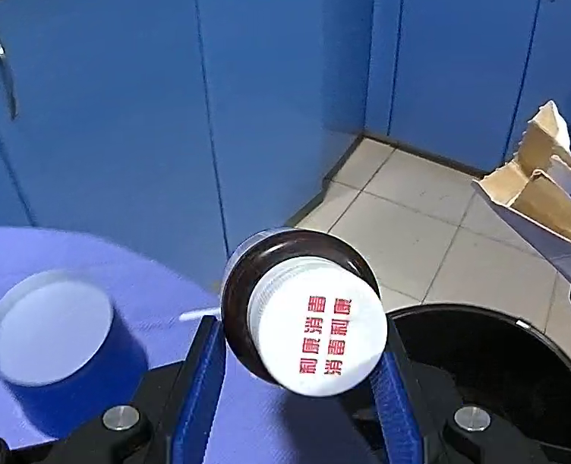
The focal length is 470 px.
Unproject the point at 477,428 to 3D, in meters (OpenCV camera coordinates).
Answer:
(0.033, 0.035, 0.072)

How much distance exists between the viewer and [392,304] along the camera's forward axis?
3.341ft

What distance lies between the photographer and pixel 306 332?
98mm

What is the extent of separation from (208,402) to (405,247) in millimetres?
1101

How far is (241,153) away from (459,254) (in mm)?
604

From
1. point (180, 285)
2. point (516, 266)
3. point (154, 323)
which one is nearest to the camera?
point (154, 323)

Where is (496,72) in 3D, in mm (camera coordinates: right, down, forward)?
(569, -430, 1126)

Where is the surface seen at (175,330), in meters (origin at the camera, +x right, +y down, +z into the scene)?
(-0.063, 0.056, 0.259)

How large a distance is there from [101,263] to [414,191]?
45.19 inches

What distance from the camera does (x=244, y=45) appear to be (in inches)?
30.74

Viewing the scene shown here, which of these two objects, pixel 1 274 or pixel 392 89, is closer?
pixel 1 274

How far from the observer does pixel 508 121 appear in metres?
1.185

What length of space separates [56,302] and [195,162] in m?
0.616

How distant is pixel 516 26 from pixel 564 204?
1.120 metres

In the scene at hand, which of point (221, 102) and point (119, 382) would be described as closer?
point (119, 382)

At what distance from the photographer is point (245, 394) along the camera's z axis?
8.99 inches

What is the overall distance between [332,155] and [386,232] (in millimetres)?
276

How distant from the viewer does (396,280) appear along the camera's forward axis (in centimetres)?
107.0

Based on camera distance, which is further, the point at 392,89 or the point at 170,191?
the point at 392,89

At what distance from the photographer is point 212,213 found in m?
0.910

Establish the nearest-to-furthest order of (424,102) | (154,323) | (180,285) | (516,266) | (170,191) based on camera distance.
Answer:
(154,323) < (180,285) < (170,191) < (516,266) < (424,102)

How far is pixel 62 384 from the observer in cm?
17.9

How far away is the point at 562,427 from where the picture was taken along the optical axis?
0.299 meters
